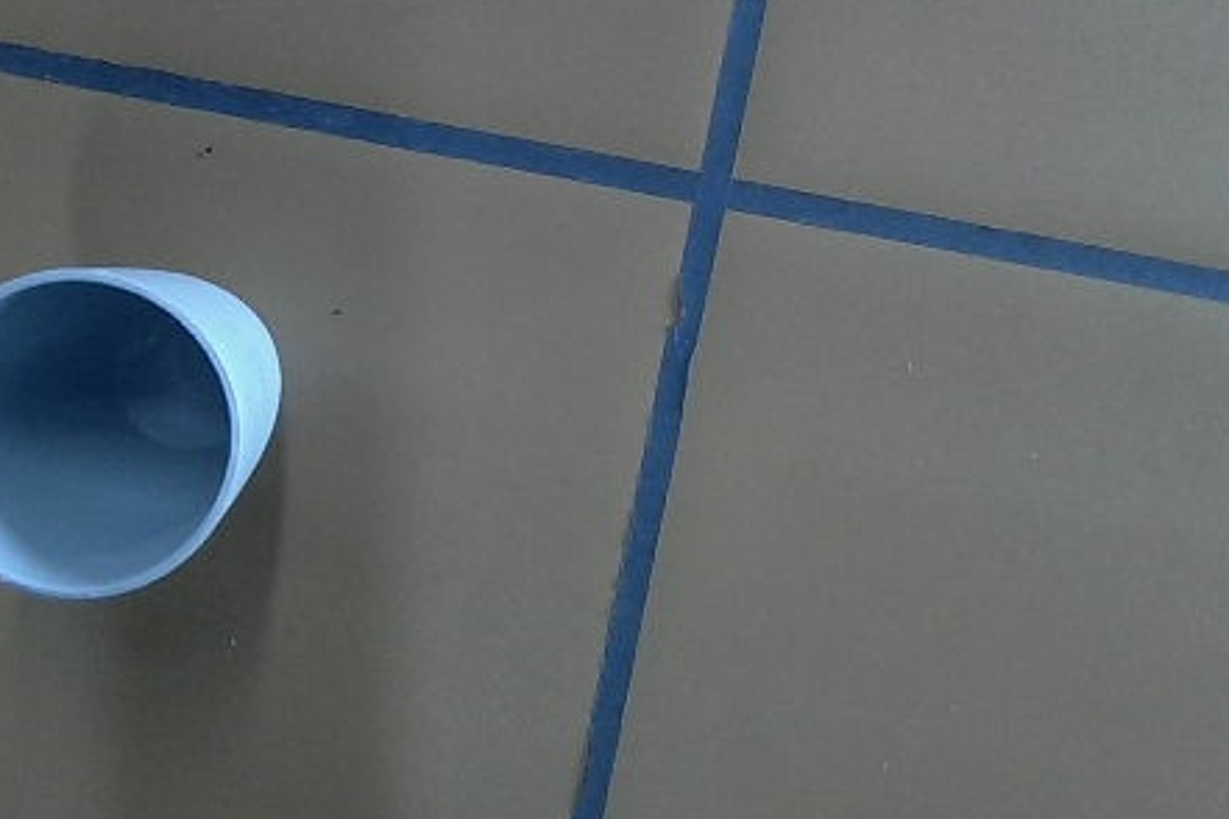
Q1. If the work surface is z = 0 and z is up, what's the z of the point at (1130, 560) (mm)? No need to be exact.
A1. 0mm.

